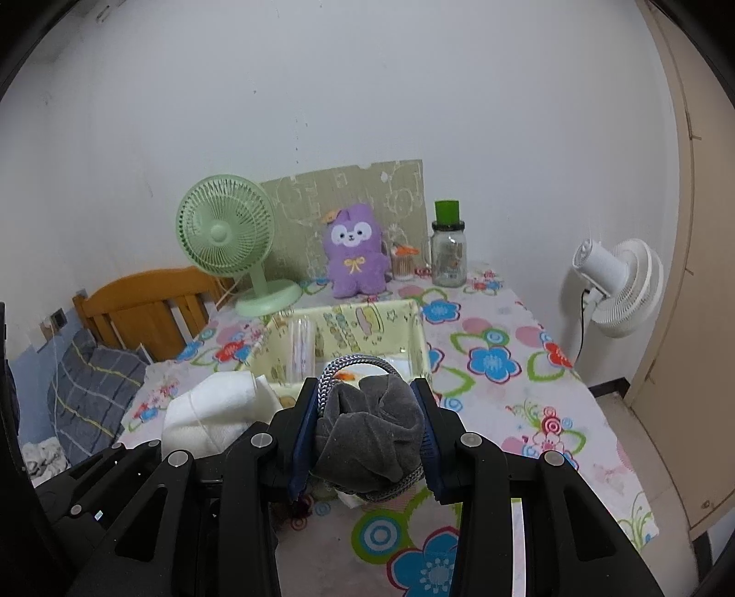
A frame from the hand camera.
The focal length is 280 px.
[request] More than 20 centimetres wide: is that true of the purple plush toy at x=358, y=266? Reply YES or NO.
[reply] NO.
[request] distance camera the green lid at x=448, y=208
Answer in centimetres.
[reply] Estimated at 52.9 centimetres.
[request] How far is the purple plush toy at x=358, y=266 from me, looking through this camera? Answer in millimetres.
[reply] That's 597 millimetres.
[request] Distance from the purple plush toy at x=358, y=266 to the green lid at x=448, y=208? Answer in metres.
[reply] My estimate is 0.225 metres.
